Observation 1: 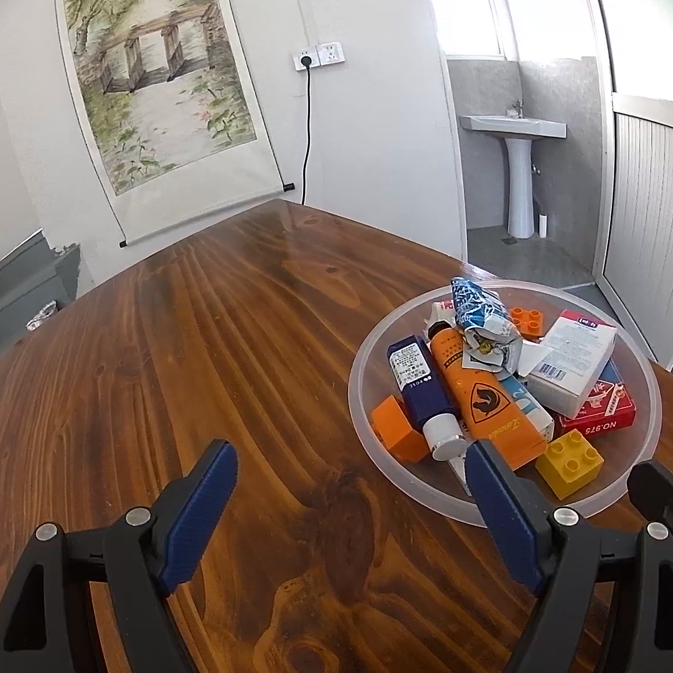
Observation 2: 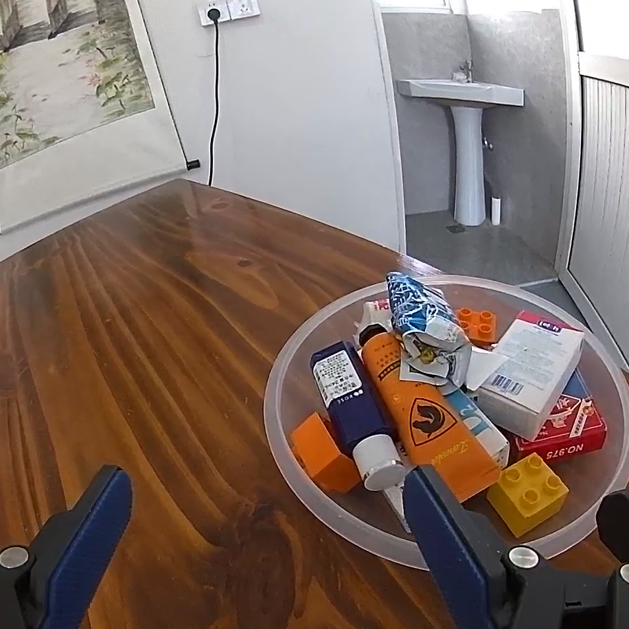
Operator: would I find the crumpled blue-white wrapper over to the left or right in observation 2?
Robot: right
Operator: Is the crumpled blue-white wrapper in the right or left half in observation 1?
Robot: right
